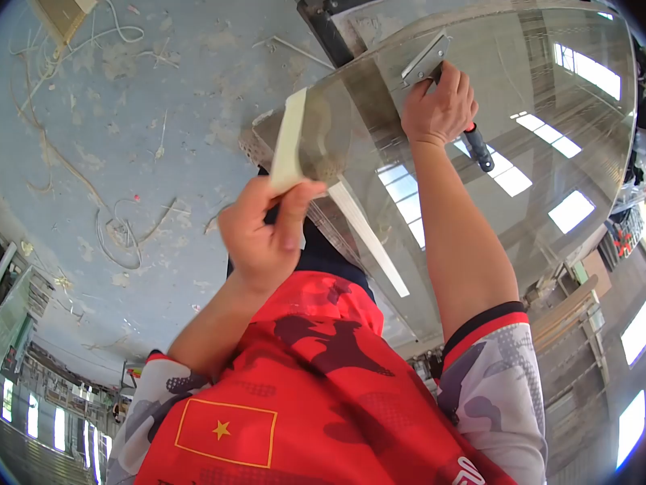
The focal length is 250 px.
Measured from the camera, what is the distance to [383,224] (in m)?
1.632

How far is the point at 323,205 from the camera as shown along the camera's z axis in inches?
16.31

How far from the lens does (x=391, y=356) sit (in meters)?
0.253

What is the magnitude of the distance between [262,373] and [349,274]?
14.45 inches

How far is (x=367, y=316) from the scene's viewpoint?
19.51 inches

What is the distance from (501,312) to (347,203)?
298 millimetres

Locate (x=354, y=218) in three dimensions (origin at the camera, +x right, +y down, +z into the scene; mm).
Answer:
(57, -43, 446)

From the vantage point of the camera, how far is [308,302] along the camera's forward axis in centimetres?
44.6

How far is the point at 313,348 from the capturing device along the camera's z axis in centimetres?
24.5

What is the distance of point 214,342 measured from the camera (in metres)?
0.256

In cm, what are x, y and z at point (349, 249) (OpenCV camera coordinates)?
(5.4, 1.5, 51.1)

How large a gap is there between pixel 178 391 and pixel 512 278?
0.390m

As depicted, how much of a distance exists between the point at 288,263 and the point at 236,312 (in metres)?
0.088

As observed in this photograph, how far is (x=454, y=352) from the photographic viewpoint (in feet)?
0.579

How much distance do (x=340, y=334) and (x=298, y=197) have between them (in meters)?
0.181

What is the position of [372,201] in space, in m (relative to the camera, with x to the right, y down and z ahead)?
(0.303, -0.246, 1.473)

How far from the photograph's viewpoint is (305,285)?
1.510ft
